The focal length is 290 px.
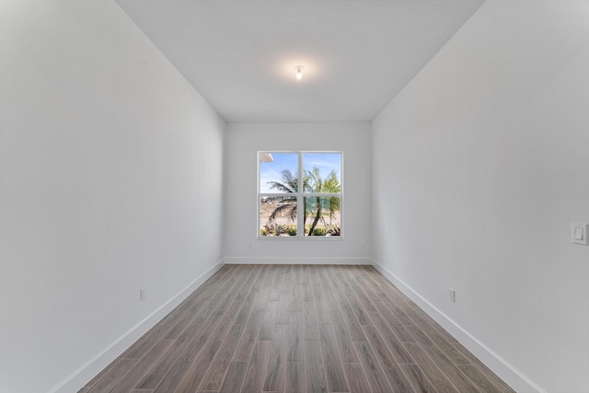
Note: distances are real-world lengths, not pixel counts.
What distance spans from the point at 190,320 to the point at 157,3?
2795 mm

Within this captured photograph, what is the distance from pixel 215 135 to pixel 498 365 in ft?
15.0

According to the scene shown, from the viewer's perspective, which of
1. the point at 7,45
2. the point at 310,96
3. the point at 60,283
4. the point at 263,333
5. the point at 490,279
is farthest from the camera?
the point at 310,96

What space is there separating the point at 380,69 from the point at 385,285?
2.85 metres

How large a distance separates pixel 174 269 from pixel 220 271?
1.71 meters

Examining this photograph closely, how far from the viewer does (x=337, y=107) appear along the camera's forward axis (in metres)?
4.68

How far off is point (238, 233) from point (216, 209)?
79cm

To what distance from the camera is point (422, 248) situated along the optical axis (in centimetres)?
323

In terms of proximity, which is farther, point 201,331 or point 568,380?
point 201,331

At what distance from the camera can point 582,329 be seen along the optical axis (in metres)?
1.45

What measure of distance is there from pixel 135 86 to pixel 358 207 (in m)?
4.17

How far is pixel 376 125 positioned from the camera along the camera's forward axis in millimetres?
5164

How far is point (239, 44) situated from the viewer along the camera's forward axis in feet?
9.23

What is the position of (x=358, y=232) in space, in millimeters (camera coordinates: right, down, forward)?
(1226, 688, 5531)

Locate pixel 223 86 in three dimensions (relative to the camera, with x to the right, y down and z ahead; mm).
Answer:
(-953, -1464, 3855)

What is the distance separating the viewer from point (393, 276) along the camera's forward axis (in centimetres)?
420

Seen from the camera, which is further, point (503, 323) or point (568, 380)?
point (503, 323)

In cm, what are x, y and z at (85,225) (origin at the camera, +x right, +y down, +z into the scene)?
(-136, 19, 188)

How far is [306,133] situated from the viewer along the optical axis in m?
5.59

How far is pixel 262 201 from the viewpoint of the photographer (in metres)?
5.73

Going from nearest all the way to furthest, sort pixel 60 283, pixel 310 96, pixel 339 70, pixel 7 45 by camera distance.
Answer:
pixel 7 45, pixel 60 283, pixel 339 70, pixel 310 96

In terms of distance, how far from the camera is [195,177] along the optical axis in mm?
3967

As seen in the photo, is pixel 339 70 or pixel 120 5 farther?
pixel 339 70
